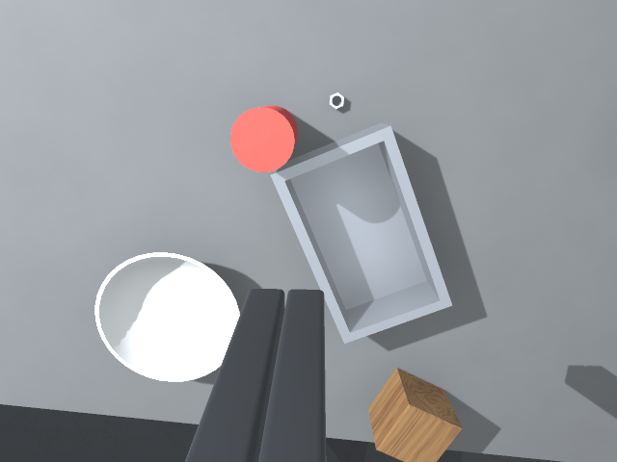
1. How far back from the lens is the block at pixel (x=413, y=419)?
Approximately 12.5 inches.
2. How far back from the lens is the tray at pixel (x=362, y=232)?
Approximately 12.7 inches.
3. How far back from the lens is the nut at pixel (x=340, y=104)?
Approximately 11.5 inches.
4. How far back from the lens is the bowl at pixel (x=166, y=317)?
Approximately 13.4 inches.
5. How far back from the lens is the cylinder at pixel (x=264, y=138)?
Approximately 9.1 inches.
